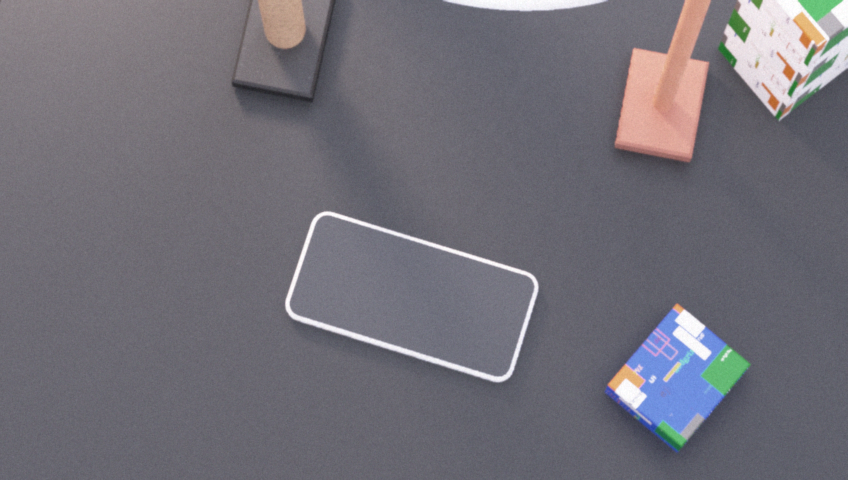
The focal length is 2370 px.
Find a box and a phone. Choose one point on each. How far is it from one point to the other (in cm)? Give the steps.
Box: at (677, 378), depth ≈ 153.7 cm
Phone: at (412, 296), depth ≈ 157.1 cm
Offset in the image plane ≈ 18.0 cm
Depth offset = 157.1 - 153.7 = 3.4 cm
Distance = sqrt(offset in the image plane^2 + depth offset^2) = sqrt(18.0^2 + 3.4^2) = 18.3 cm
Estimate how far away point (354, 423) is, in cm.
156.0
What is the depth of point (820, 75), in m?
1.556
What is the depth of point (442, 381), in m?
1.566
